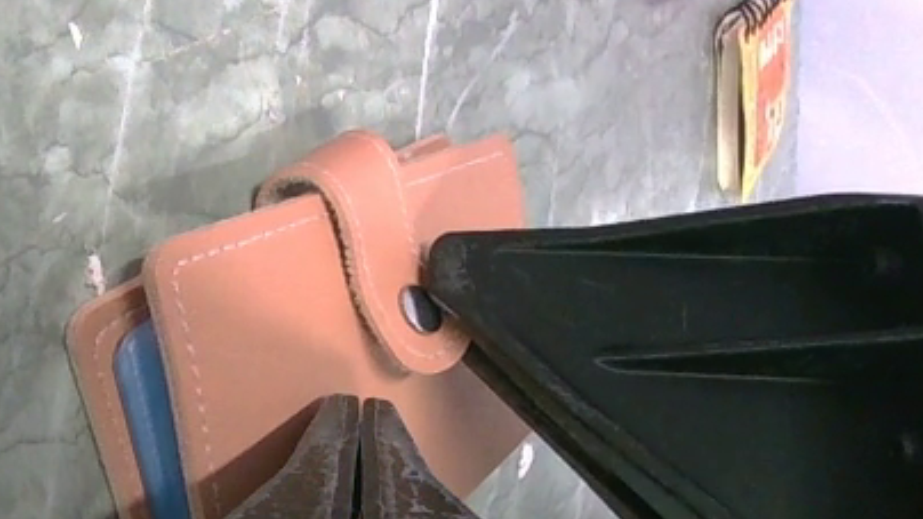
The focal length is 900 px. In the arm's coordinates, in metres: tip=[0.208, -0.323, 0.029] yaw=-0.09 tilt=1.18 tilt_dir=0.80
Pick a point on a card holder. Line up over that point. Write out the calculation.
Card holder: pixel (289, 293)
Where the gripper would land: (277, 410)
Error right in the picture ≈ -0.015 m
Error up in the picture ≈ 0.023 m
Picture right, in the arm's axes = (cos(yaw), sin(yaw)) = (cos(-0.09), sin(-0.09)) = (0.996, -0.090)
Picture up, in the arm's axes = (-sin(yaw), cos(yaw)) = (0.090, 0.996)
Move = error right × picture right + error up × picture up = -0.015 × (0.996, -0.090) + 0.023 × (0.090, 0.996) = (-0.013, 0.024) m
New position = tip + move = (0.208, -0.323) + (-0.013, 0.024) = (0.195, -0.299) m
Distance to move = √((-0.013)² + 0.024²) = 0.027 m
Lined up before the move (within 0.02 m)? 0.027 ≥ 0.02, so no
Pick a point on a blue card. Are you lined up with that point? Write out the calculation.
Blue card: pixel (147, 417)
Where the gripper would land: (277, 410)
Error right in the picture ≈ -0.038 m
Error up in the picture ≈ 0.006 m
Picture right, in the arm's axes = (cos(yaw), sin(yaw)) = (cos(-0.09), sin(-0.09)) = (0.996, -0.090)
Picture up, in the arm's axes = (-sin(yaw), cos(yaw)) = (0.090, 0.996)
Move = error right × picture right + error up × picture up = -0.038 × (0.996, -0.090) + 0.006 × (0.090, 0.996) = (-0.037, 0.009) m
New position = tip + move = (0.208, -0.323) + (-0.037, 0.009) = (0.171, -0.314) m
Distance to move = √((-0.037)² + 0.009²) = 0.038 m
Lined up (within 0.02 m)? 0.038 ≥ 0.02, so no
